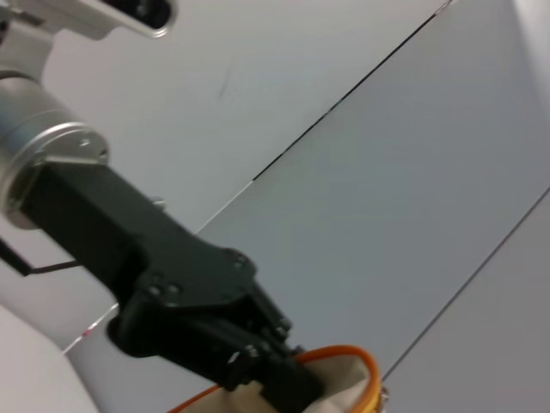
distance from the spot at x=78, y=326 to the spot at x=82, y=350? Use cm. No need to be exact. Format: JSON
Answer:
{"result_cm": 4}
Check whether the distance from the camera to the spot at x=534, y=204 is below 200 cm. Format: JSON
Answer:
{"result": true}
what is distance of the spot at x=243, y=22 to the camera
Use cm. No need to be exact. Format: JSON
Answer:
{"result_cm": 77}
